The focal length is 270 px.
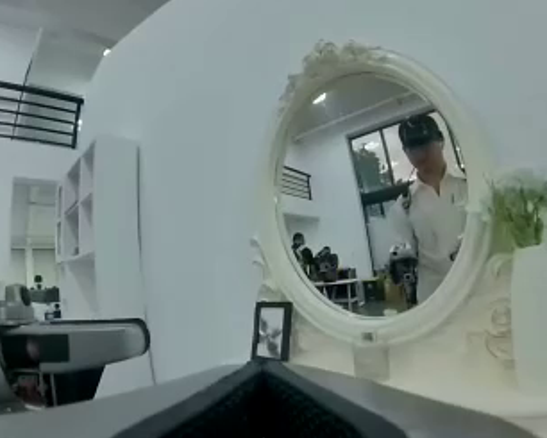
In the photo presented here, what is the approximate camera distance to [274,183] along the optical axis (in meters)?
0.74

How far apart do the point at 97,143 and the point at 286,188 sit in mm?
1203

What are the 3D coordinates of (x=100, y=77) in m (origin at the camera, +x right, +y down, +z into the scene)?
(-1.952, -1.643, 2.588)

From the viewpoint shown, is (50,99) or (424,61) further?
(50,99)

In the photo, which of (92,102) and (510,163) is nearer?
(510,163)

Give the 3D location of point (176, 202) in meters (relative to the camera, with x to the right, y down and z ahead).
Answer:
(-0.420, -0.072, 1.123)

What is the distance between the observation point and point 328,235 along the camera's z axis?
670mm

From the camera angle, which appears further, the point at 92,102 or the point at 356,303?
the point at 92,102

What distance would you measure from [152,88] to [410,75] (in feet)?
4.66

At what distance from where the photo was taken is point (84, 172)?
1.42m

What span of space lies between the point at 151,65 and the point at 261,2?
995mm

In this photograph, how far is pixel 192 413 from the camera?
0.06 meters

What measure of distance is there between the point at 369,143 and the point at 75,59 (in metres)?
5.56

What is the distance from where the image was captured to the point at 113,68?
2207 mm

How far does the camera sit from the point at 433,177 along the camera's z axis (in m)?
0.51

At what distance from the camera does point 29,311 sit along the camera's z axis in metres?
0.18

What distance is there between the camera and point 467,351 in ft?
1.31

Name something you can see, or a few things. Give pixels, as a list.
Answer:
- tall vase (526, 315)
